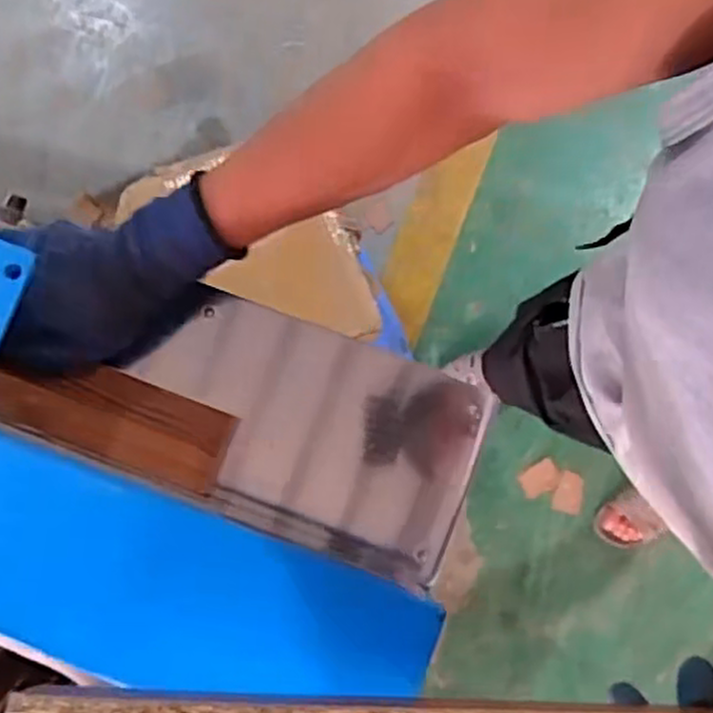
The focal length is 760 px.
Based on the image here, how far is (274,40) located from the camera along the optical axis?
5.354 feet

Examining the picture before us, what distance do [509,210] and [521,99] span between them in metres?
1.189

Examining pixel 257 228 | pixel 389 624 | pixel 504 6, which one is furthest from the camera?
pixel 257 228

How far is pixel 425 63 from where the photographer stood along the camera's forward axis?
392mm

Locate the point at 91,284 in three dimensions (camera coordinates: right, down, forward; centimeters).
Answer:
(-16.9, -4.6, 48.5)

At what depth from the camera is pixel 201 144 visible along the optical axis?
1.577 meters

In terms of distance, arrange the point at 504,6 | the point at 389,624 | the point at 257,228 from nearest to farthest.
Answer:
the point at 504,6, the point at 389,624, the point at 257,228

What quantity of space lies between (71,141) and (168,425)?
134.3 centimetres

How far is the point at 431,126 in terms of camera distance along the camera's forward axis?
0.418 meters

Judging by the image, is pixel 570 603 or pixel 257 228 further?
pixel 570 603

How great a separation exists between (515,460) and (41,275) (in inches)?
43.73

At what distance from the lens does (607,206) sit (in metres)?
1.556

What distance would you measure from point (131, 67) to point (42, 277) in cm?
131.1

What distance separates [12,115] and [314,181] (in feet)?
4.648

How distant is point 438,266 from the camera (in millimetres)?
1567

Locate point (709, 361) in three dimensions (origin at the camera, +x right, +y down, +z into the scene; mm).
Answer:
(148, 2, 320)

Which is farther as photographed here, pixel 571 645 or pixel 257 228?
pixel 571 645

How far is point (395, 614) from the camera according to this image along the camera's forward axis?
1.390ft

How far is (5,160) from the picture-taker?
1621mm

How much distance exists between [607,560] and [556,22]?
128.2 centimetres

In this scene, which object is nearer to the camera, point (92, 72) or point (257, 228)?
point (257, 228)

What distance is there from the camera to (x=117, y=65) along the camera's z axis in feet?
5.302

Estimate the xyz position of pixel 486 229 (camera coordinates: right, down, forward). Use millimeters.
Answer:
(263, -257, 1539)
